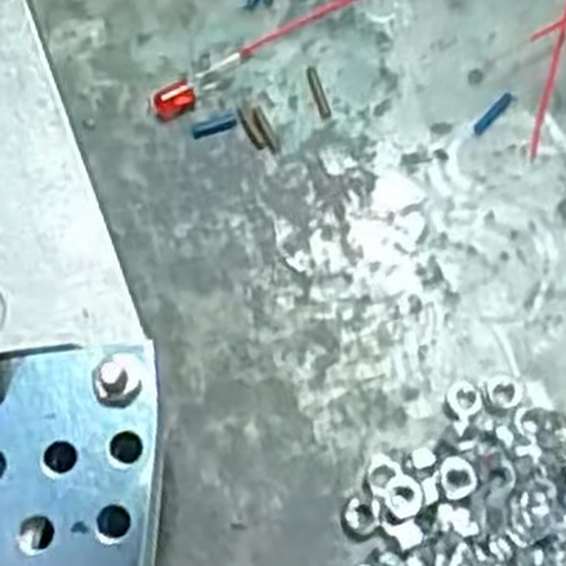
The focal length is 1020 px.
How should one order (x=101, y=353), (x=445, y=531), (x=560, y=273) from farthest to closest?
1. (x=560, y=273)
2. (x=445, y=531)
3. (x=101, y=353)

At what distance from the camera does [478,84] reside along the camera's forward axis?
215mm

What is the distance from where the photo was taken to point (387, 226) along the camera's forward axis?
206 millimetres

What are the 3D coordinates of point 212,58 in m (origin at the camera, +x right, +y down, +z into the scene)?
(-0.015, -0.047, 0.214)

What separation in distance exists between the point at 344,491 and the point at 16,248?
0.243ft

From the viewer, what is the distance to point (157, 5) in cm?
22.0

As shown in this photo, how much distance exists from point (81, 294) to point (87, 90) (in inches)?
2.59

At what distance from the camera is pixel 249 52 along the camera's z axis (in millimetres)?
215

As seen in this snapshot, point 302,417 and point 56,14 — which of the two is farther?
point 56,14

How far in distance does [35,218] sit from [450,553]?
9.1cm

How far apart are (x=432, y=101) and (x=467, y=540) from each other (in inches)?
3.52

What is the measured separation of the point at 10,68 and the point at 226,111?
52 millimetres

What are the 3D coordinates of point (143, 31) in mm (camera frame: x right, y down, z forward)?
(-30, -54, 218)

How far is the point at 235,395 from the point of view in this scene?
0.645 ft

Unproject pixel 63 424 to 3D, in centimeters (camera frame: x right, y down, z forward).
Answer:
(-3.3, 2.1, 16.0)

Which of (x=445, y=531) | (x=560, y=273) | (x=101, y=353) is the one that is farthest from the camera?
(x=560, y=273)

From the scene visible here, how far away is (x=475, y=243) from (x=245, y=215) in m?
0.047

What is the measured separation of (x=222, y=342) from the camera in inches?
7.85

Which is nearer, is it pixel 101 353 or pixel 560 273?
pixel 101 353

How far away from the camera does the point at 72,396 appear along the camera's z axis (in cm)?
16.0

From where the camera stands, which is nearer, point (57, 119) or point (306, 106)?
point (57, 119)

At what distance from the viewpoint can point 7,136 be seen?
0.169m

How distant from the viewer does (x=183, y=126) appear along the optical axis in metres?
0.211
